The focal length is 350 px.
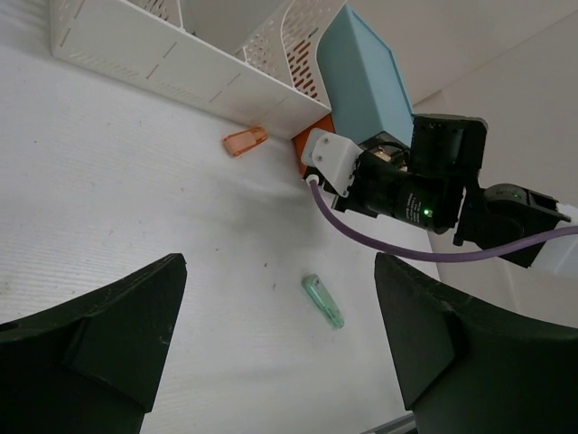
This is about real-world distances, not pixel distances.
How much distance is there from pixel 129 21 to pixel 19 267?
0.721 feet

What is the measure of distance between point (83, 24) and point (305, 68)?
321 mm

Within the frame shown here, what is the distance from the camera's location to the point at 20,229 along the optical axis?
0.26 m

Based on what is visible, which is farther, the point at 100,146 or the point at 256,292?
the point at 256,292

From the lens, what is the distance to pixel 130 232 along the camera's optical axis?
31.5 centimetres

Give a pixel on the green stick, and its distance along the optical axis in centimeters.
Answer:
(322, 301), 46.4 centimeters

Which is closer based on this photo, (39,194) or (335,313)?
(39,194)

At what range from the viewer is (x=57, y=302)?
10.06 inches

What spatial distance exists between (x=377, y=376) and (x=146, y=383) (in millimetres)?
470

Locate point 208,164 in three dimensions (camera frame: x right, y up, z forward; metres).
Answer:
(-0.098, 0.068, 0.414)

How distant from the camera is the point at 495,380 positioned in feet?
0.20

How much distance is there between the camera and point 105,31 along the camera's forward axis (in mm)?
307

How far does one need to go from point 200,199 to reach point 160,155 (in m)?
0.06

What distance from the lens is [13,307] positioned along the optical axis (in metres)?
0.24

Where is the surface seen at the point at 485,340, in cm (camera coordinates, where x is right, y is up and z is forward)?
(3.6, -2.2, 6.5)

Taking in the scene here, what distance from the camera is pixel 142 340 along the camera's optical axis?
108mm

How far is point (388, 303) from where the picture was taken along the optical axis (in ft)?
0.42

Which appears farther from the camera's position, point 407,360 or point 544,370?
point 407,360
